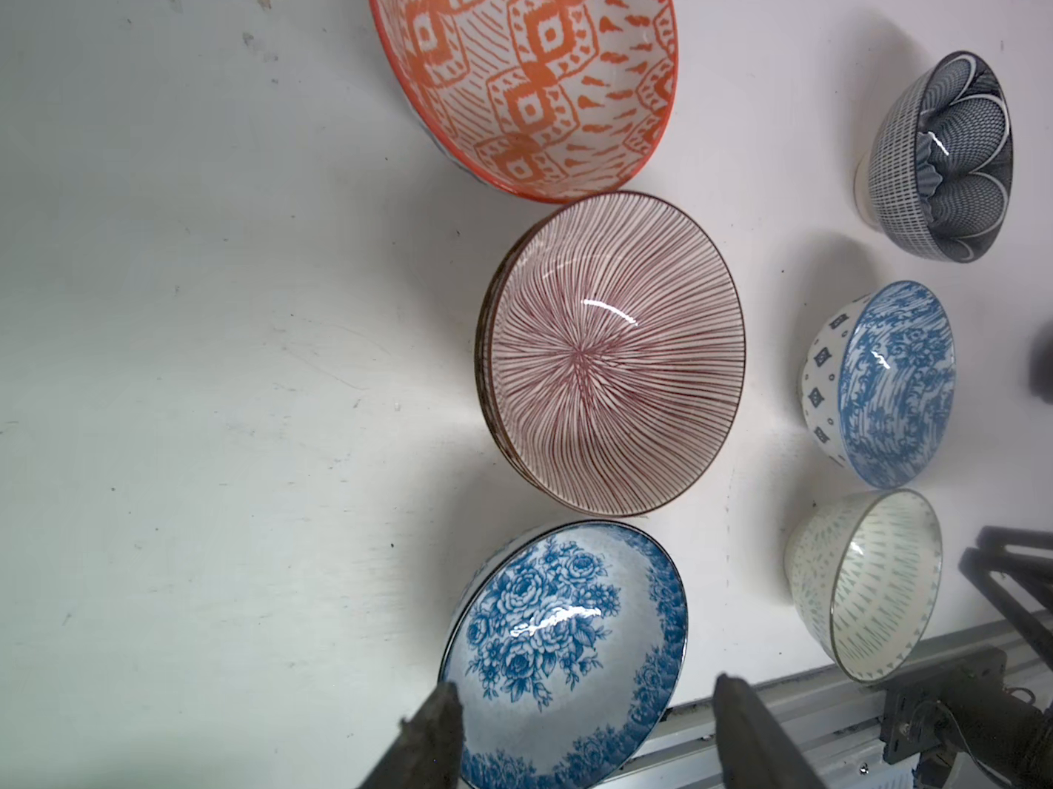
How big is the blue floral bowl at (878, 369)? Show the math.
Physical size ≈ 11.9 cm
Opposite edges: (831, 456), (940, 304)
Apparent size = √((940 - 831)² + (456 - 304)²) = 187 px
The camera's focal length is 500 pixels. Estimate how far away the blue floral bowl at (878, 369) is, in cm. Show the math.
Distance from the camera = focal length · physical size / apparent size = 500 · 11.9 / 187 = 31.8 cm
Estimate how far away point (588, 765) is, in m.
0.230
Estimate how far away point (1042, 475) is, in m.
0.545
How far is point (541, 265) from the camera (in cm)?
19.7
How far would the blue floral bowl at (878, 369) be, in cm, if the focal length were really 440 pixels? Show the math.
Distance from the camera = focal length · physical size / apparent size = 440 · 11.9 / 187 = 28.0 cm
